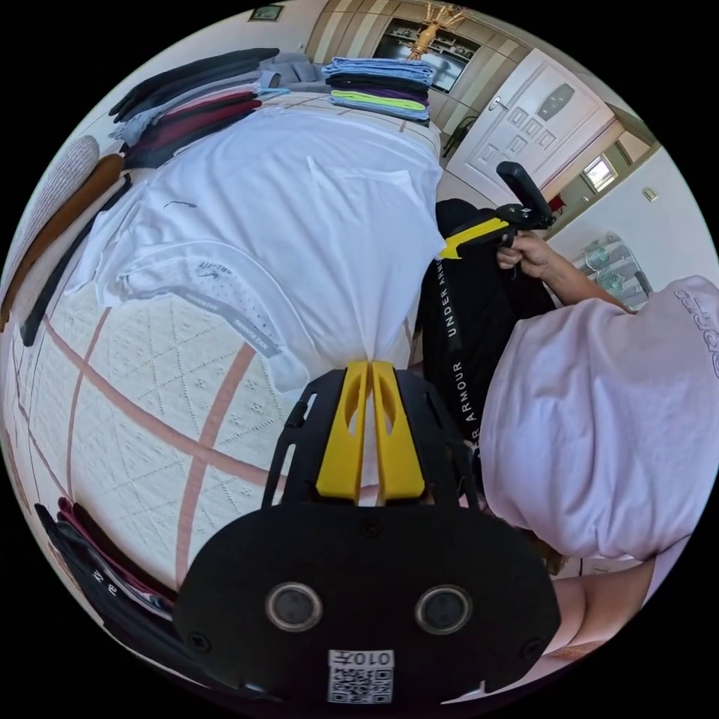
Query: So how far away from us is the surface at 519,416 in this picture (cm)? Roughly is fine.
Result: Approximately 22 cm.
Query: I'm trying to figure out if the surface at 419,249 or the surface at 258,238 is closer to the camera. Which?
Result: The surface at 258,238.
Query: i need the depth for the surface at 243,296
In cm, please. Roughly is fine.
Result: Approximately 18 cm.
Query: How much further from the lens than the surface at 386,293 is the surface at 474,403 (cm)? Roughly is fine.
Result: Approximately 7 cm.
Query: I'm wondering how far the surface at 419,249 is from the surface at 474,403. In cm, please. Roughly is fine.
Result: Approximately 23 cm.
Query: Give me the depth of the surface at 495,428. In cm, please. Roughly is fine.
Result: Approximately 24 cm.
